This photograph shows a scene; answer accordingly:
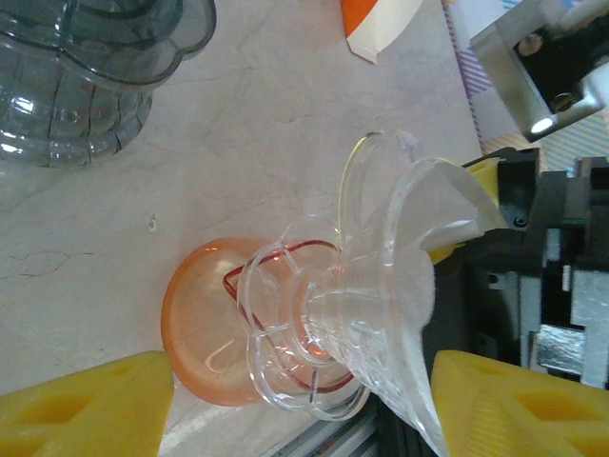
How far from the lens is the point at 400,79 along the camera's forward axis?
1.585 ft

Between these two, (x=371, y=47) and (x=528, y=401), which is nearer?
(x=528, y=401)

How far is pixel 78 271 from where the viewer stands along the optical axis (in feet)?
0.64

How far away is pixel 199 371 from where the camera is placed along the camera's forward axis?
0.22 meters

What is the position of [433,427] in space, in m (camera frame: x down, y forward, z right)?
(0.052, 0.098, 0.035)

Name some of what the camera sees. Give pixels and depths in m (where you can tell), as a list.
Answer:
- white coffee filter (411,276): 0.096 m
- clear dripper (366,323)

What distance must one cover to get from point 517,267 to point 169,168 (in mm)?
205

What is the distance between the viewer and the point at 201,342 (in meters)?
0.23

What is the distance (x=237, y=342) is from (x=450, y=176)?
0.19m

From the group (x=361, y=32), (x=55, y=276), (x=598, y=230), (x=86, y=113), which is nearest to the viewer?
(x=598, y=230)

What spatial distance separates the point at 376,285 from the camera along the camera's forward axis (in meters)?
0.10

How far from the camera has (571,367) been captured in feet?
0.36

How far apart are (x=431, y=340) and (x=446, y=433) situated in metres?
0.04

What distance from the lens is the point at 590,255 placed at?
0.10 metres

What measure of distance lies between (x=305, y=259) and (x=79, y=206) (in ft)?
0.41

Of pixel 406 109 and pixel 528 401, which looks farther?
pixel 406 109

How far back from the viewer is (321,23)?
38.5 cm

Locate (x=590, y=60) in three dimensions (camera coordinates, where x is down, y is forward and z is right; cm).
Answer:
(-4.6, 10.1, 7.9)
